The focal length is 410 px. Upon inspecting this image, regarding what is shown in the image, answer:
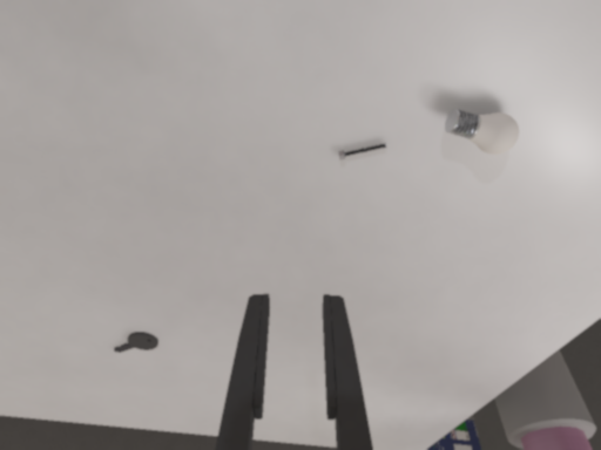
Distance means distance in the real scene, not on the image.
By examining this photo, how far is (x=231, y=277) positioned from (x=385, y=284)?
0.370ft

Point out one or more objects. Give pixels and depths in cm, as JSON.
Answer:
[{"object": "key", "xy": [139, 342], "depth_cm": 36.1}, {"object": "bolt", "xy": [359, 151], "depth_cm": 22.0}, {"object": "bulb", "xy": [485, 130], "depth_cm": 19.5}]

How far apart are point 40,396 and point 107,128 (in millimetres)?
380

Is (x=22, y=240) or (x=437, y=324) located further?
(x=437, y=324)

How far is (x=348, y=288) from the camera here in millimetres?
308

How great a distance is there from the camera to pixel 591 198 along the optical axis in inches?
9.61

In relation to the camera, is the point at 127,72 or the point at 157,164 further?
the point at 157,164

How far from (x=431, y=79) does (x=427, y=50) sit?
0.01 m

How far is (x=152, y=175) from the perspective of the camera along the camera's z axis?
0.776ft

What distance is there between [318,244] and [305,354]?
14.7 cm

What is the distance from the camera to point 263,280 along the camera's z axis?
0.994ft

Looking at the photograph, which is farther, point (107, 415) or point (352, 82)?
point (107, 415)

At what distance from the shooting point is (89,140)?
0.22 m

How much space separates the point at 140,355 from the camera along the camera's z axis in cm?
38.4

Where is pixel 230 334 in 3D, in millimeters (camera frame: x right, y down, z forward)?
(-60, 94, 356)

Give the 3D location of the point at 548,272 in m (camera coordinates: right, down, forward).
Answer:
(0.175, 0.034, 0.292)

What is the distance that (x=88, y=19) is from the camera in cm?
17.8

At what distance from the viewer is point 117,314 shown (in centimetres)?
33.7
